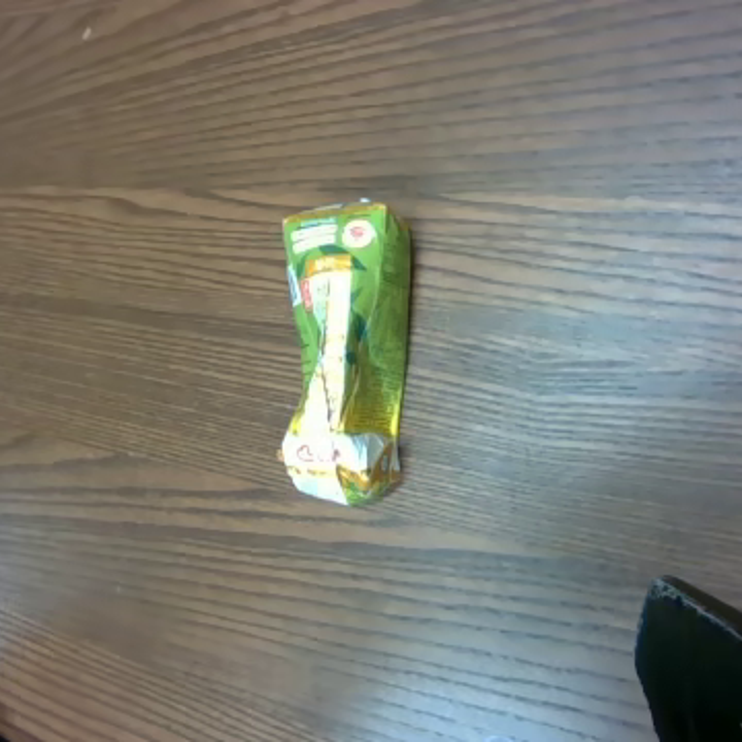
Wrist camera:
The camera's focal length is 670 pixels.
The green packet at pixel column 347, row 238 sits 30.6 centimeters from the camera.
Laterally, the green packet lies away from the gripper tips by 1.5 centimeters to the right.
